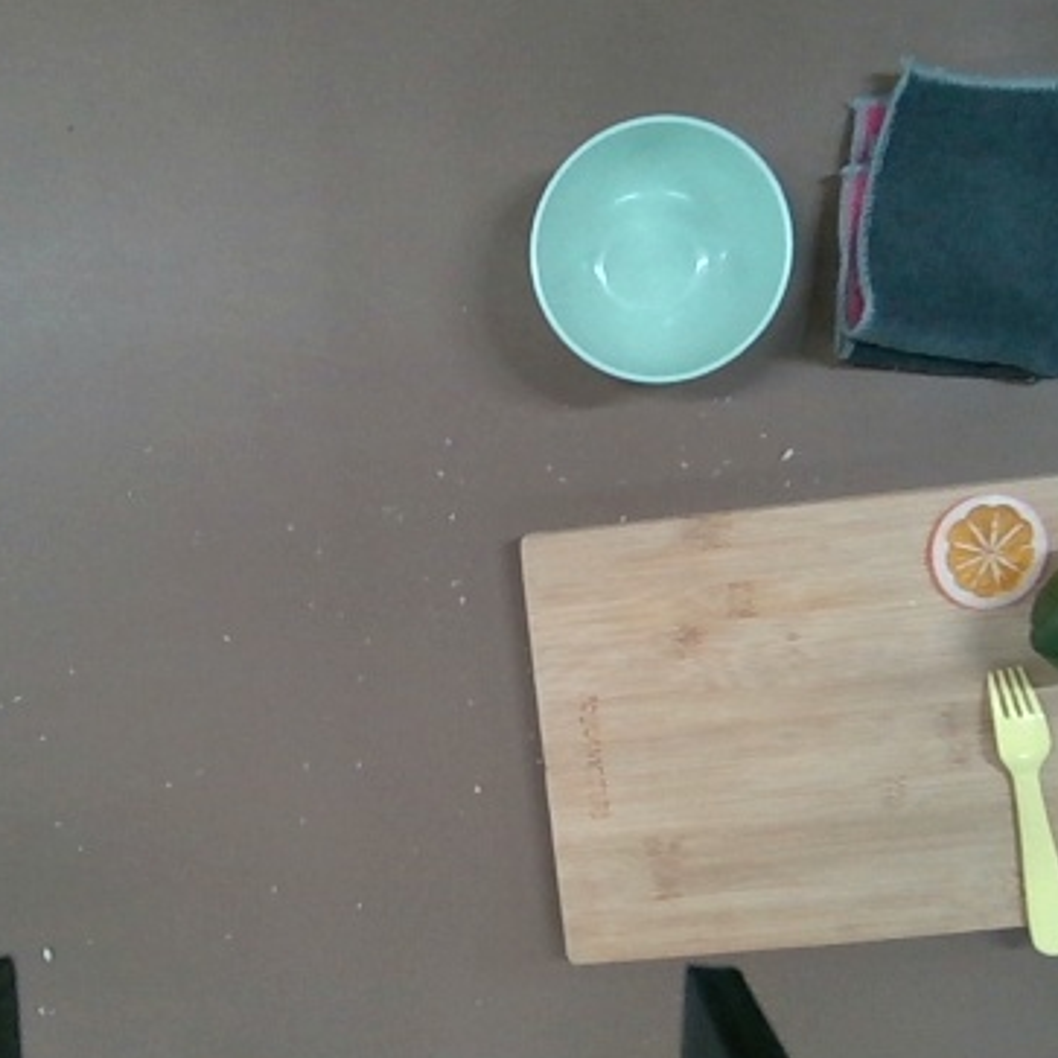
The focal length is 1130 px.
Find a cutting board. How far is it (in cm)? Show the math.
Pixel: (779, 724)
Opposite edges: (847, 501), (896, 938)
Size in pixels = sqrt((896 - 847)^2 + (938 - 501)^2) = 440 px
Actual size: about 23.8 cm
Depth = focal length * actual size / size in pixels = 1130 * 23.8 / 440 = 61.1 cm
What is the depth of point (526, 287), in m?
0.576
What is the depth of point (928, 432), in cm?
57.2
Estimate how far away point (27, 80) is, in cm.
57.9
